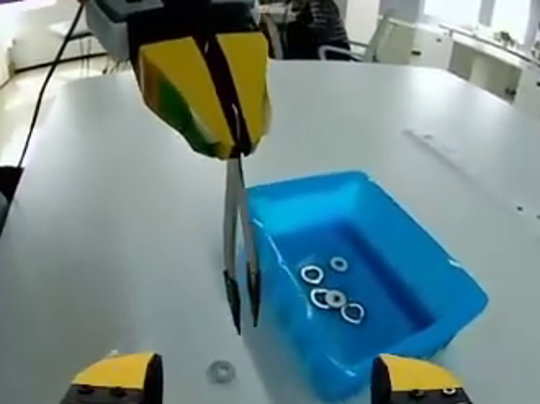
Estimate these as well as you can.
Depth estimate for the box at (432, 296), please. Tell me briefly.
The box at (432, 296) has a depth from the camera of 0.23 m.
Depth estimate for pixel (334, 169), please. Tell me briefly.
Pixel (334, 169) has a depth from the camera of 0.41 m.
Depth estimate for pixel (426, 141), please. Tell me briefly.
Pixel (426, 141) has a depth from the camera of 0.51 m.
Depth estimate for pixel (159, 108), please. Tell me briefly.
Pixel (159, 108) has a depth from the camera of 0.12 m.
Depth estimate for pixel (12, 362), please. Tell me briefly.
Pixel (12, 362) has a depth from the camera of 0.17 m.
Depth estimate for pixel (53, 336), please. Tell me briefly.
Pixel (53, 336) has a depth from the camera of 0.20 m.
